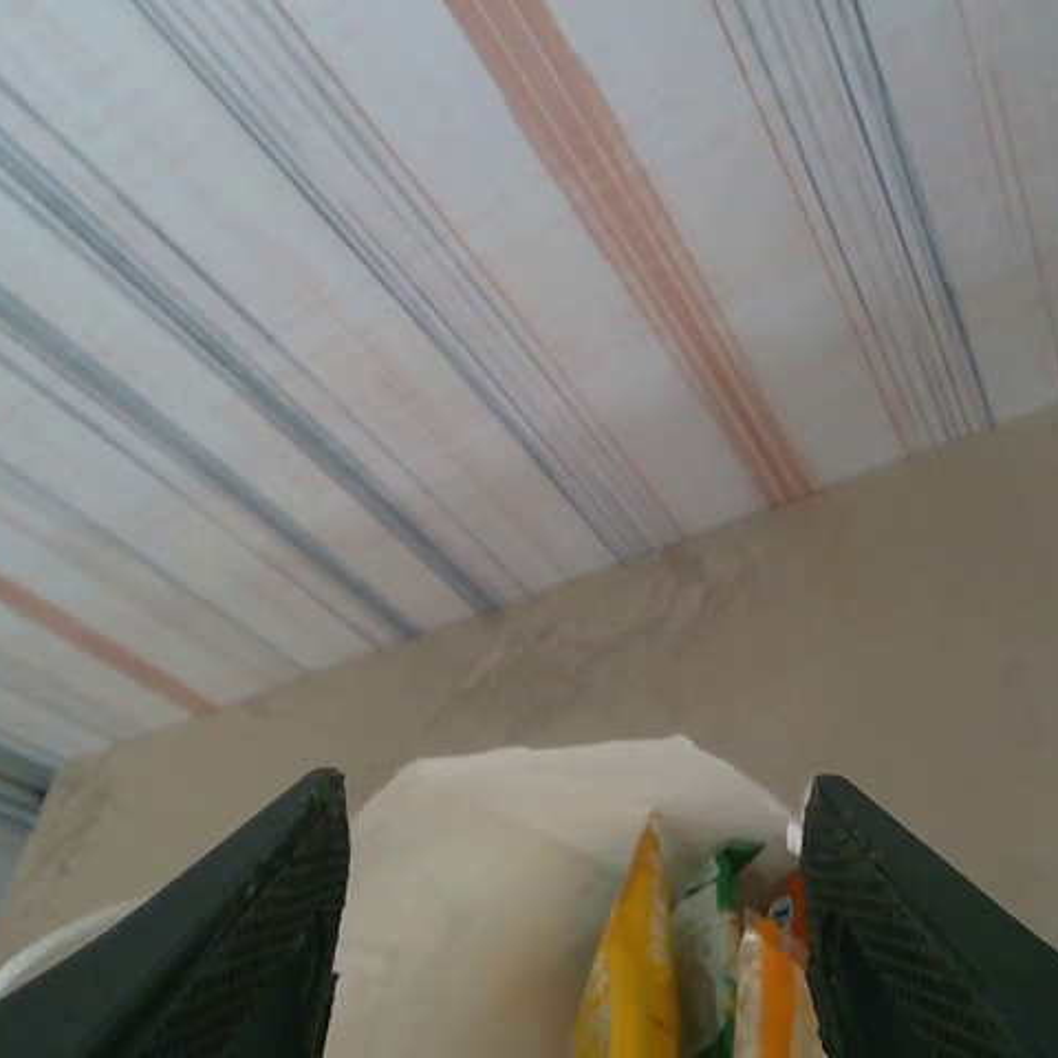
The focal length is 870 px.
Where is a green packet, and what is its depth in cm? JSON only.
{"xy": [704, 924], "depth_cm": 34.5}
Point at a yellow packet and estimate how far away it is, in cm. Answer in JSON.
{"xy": [627, 1019], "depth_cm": 30.9}
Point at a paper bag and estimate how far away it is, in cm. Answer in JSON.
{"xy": [490, 858], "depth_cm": 35.2}
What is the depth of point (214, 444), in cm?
60.5
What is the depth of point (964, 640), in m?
0.505
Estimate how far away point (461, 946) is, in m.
0.345
